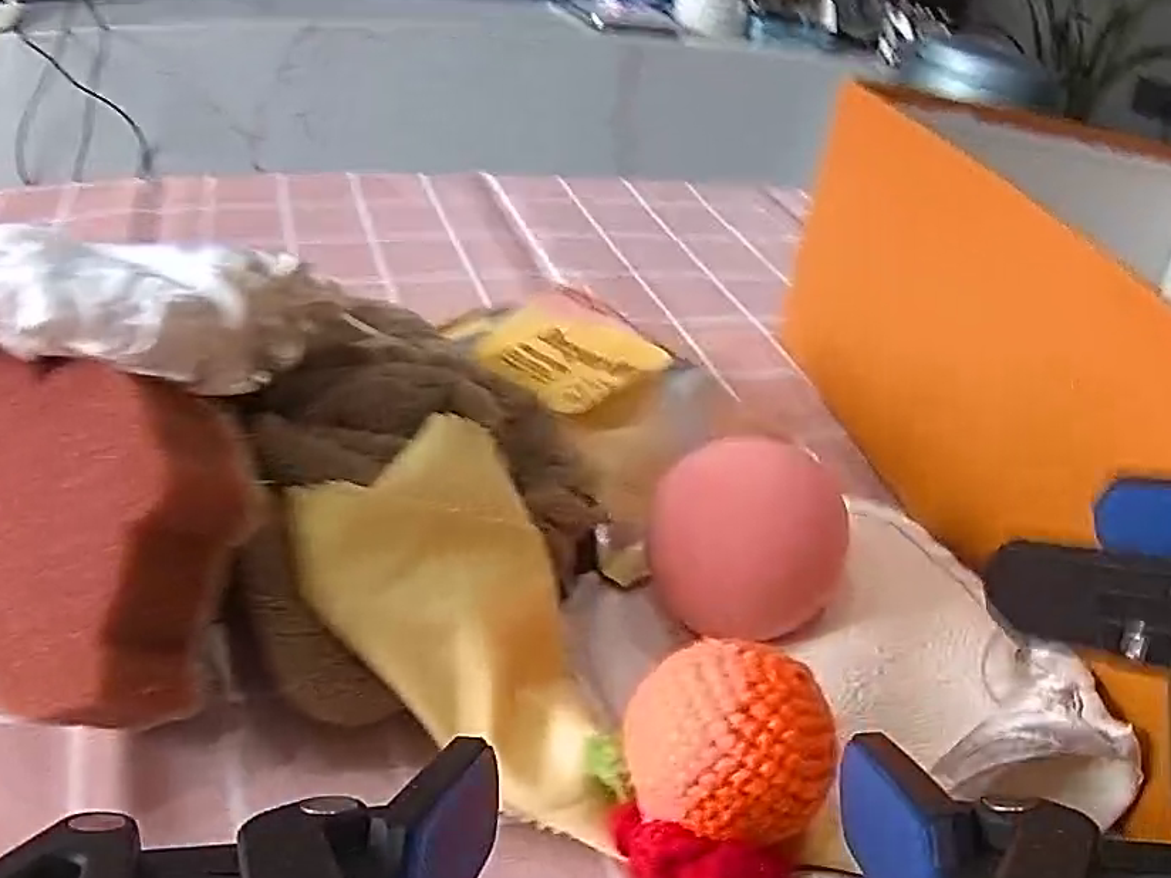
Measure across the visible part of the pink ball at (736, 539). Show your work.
Actual size ≈ 5.0 cm
Endpoints: (648, 539), (849, 539)
Apparent size = 849 − 648 = 201 px
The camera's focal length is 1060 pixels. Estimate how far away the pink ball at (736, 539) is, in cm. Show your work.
Distance from the camera = focal length × actual size / apparent size = 1060 × 5.0 / 201 = 26.4 cm
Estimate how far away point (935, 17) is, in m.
1.76
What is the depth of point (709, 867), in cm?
18.4
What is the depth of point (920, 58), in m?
1.49
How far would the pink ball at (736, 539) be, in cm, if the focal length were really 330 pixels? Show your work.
Distance from the camera = focal length × actual size / apparent size = 330 × 5.0 / 201 = 8.2 cm
